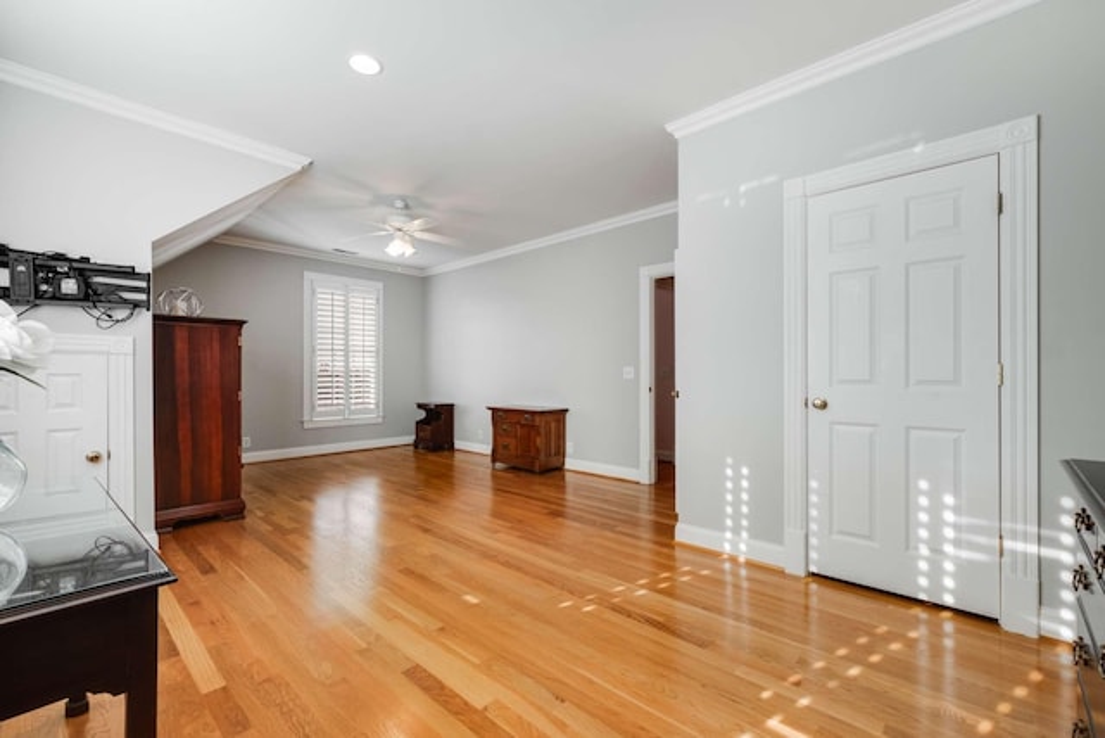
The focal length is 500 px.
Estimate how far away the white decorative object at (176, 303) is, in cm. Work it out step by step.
Opposite edges: (156, 302), (202, 302)
True span ≈ 34.7 cm
Span in the image = 202 - 156 = 46 px
Depth = focal length · true span / span in the image = 500 · 34.7 / 46 = 377.2 cm
